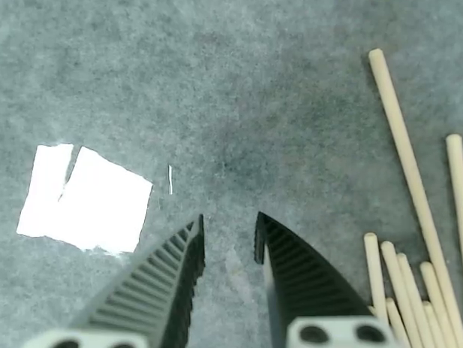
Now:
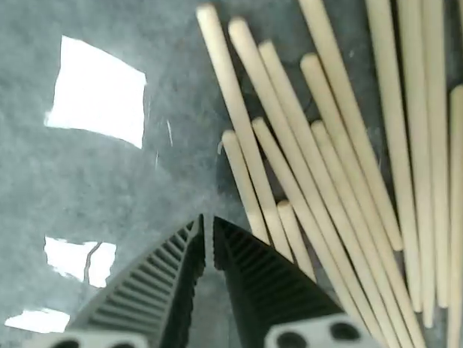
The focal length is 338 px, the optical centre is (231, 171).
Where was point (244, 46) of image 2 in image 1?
[385, 253]
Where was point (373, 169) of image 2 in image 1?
[458, 331]
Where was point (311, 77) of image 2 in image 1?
[424, 272]
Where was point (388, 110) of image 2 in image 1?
out of view
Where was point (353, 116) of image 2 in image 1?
[448, 297]
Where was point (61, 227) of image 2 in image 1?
out of view
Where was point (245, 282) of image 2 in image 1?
on the gripper
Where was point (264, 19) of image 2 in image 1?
[397, 236]
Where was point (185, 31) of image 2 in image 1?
[347, 241]
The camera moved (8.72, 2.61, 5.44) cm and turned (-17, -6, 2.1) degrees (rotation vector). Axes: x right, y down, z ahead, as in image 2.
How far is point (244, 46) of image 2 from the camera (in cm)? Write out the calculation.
Match in image 1: (385, 253)
Lens distortion: small
With the camera's turn undone = (385, 253) rotated by (17, 6, -2.1) degrees = (427, 146)
Shift in x = 427 - 244 = 183 px
Pixels from centre = 427 - 231 = 196 px
Depth = (focal length * move right - pixels from centre * move ahead) / shift = (338 * 8.72 - 196 * 5.44) / 183 = (2947.36 - 1066.24) / 183 = 1881.12 / 183 = 10.3 cm
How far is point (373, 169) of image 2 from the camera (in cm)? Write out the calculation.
Match in image 1: (458, 331)
Lens distortion: small
With the camera's turn undone = (458, 331) rotated by (17, 6, -2.1) degrees = (494, 219)
Shift in x = 494 - 373 = 121 px
Pixels from centre = 494 - 231 = 263 px
Depth = (focal length * move right - pixels from centre * move ahead) / shift = (338 * 8.72 - 263 * 5.44) / 121 = (2947.36 - 1430.72) / 121 = 1516.64 / 121 = 12.5 cm
